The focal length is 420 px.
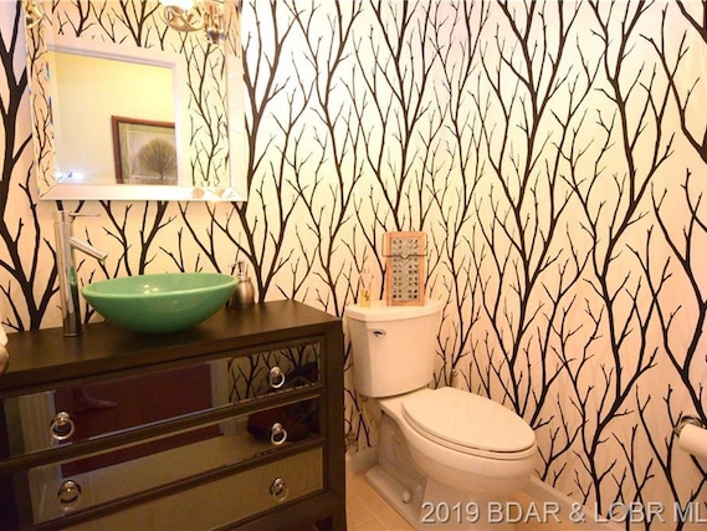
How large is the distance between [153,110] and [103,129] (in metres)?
0.16

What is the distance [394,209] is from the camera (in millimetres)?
1874

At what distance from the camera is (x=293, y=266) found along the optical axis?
1.66m

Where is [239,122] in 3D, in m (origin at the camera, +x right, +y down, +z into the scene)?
(-0.40, -0.50, 1.47)

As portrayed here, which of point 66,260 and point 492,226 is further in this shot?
point 492,226

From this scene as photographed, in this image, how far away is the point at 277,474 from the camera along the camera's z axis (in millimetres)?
1287

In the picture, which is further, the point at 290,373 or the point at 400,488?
the point at 400,488

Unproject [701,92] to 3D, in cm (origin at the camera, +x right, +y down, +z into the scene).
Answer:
(92, -46, 113)

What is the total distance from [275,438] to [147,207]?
2.78 ft

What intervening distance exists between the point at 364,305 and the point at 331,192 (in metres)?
0.48

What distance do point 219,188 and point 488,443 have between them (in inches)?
47.9

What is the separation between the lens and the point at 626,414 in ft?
4.49

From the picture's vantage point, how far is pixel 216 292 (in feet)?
3.63

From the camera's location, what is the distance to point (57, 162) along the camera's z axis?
1.21 m

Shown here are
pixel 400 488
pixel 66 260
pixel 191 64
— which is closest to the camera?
pixel 66 260

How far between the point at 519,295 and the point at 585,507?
0.78 meters

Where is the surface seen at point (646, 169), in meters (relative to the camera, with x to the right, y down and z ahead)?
(0.86, -0.28, 1.26)

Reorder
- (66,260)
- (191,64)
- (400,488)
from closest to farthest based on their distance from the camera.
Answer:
1. (66,260)
2. (191,64)
3. (400,488)

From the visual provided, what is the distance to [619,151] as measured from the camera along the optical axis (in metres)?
1.31

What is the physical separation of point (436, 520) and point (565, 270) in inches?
39.3

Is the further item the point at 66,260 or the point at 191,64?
the point at 191,64

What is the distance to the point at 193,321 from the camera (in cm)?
113

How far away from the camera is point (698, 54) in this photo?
113 centimetres
